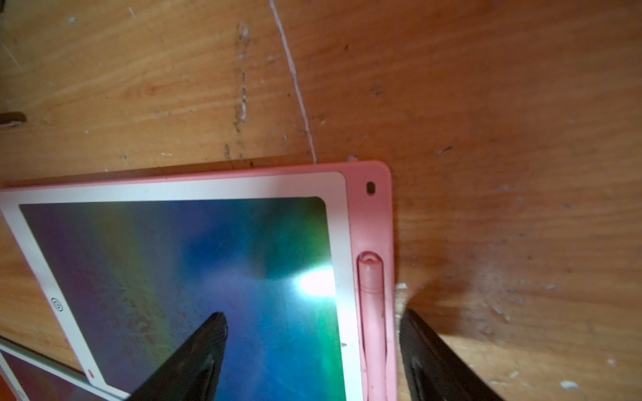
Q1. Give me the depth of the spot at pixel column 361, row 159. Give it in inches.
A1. 3.3 inches

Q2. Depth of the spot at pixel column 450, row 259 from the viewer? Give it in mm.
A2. 84 millimeters

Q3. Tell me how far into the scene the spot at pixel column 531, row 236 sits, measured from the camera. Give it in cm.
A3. 7.4 centimeters

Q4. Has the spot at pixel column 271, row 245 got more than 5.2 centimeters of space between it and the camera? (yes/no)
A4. yes

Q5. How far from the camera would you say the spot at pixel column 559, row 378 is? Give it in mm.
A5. 84 millimeters

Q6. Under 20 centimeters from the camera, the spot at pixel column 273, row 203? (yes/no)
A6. yes

